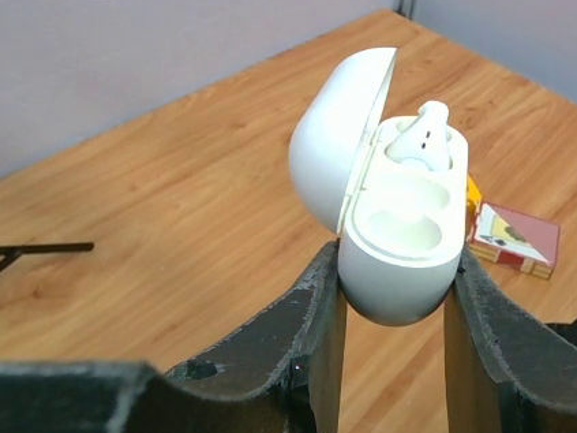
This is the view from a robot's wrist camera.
the spot at pixel 322,114 → the case at 394,201 length: 22 millimeters
the case at 394,201 observed depth: 114 millimeters
viewer distance to the spot at pixel 128,34: 666 millimeters
measured depth of the spot at pixel 318,338: 93 millimeters
range to the spot at pixel 322,114: 117 millimeters
